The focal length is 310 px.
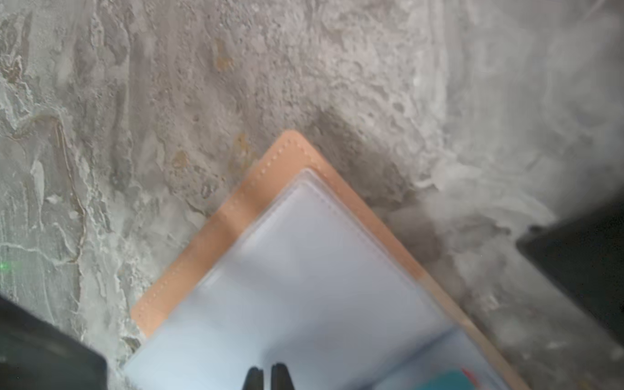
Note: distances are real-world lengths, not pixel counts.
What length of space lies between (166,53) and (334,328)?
13.8 centimetres

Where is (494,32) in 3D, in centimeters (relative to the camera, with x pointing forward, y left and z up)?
(10.2, -5.3, 4.4)

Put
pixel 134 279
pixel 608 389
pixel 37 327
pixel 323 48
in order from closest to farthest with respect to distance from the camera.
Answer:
1. pixel 37 327
2. pixel 608 389
3. pixel 323 48
4. pixel 134 279

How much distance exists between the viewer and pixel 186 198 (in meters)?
0.135

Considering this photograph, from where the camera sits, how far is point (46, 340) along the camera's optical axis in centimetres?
6.1

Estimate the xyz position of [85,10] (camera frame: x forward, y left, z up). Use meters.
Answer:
(0.163, 0.132, 0.101)

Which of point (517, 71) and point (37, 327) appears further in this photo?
point (517, 71)

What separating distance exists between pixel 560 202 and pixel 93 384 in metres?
0.130

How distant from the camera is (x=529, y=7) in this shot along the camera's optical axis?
10.0cm

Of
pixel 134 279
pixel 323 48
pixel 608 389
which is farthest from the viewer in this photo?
pixel 134 279

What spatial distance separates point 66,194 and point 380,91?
181 mm

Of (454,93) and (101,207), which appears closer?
(454,93)

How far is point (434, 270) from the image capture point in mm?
103

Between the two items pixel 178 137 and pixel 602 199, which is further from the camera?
pixel 178 137

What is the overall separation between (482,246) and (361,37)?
76 mm

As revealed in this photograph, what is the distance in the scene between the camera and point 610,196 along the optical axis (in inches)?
3.64

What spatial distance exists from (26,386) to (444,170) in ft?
0.422

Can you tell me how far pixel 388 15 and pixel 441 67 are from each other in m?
0.025

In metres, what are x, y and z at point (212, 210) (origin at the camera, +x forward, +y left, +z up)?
(0.130, 0.045, -0.006)

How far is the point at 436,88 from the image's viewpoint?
0.106 meters

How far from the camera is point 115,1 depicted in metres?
0.156

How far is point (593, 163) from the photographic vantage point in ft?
0.307

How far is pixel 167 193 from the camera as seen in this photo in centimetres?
13.9
